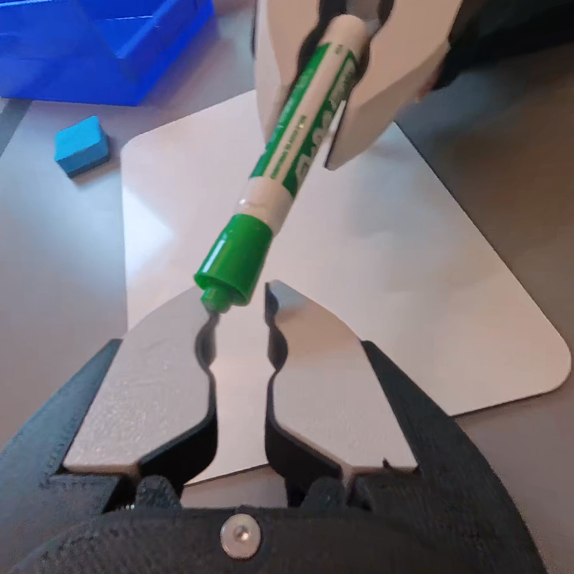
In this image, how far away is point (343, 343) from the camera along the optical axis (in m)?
0.097

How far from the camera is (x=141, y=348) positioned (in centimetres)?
8.6

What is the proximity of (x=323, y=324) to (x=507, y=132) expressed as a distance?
24.0cm

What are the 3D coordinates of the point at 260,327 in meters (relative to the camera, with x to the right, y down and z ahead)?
(-0.017, 0.026, 0.205)

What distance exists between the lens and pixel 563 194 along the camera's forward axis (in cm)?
22.8

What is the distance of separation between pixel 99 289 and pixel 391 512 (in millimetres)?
246

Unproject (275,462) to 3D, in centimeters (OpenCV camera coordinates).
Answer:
(-0.3, 4.0, 7.4)

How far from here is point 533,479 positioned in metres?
0.154

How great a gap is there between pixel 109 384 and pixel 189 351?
0.021 meters

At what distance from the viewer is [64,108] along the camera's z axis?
0.392 m

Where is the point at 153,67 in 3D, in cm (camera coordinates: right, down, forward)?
(-14.8, -23.9, 36.5)

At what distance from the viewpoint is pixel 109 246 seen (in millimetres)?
261

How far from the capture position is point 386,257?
8.65 inches

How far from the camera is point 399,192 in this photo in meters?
0.246

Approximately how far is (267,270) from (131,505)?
0.176m

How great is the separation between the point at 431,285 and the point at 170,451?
18.1cm

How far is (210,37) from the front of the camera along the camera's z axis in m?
0.413

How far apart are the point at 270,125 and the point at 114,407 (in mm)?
115
